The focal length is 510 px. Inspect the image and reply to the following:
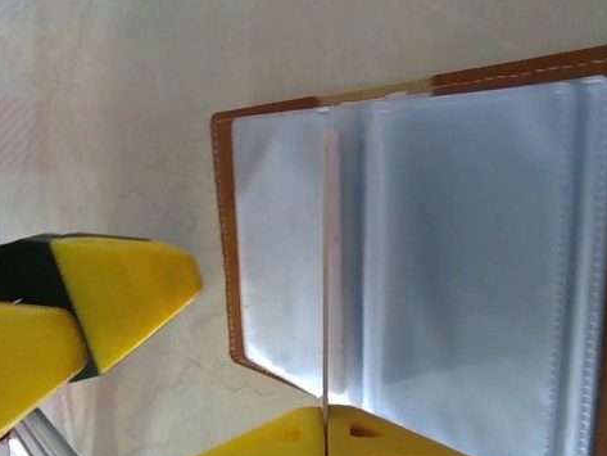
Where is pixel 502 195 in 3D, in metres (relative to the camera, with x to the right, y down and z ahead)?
(0.046, -0.007, 0.117)

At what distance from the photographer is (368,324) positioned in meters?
0.150

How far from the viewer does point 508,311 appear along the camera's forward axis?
0.118 metres

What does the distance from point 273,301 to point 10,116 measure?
1.306 feet

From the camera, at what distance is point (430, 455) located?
6.9cm

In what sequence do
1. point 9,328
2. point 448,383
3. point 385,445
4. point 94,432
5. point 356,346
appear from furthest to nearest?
point 94,432 > point 356,346 > point 448,383 > point 9,328 > point 385,445

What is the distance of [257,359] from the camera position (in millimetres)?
196

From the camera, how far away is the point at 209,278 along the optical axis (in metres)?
0.234

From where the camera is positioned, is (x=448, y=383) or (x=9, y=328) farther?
(x=448, y=383)

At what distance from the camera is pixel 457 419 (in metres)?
0.130

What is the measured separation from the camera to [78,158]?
1.125 ft

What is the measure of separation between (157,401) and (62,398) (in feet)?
0.661

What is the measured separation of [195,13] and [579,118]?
17.1cm

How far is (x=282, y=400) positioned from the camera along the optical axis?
202 mm

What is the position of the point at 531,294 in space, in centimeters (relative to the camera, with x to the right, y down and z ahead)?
(5.2, 1.5, 11.3)

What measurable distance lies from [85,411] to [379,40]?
0.374m

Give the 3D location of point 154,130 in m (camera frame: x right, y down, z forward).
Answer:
(-0.075, -0.049, 0.259)

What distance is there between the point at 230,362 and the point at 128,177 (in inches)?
4.90

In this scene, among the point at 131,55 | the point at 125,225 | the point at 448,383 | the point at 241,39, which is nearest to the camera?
the point at 448,383

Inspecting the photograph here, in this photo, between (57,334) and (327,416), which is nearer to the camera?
(327,416)

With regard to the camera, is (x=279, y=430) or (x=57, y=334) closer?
(x=279, y=430)

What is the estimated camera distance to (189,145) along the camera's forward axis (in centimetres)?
23.6
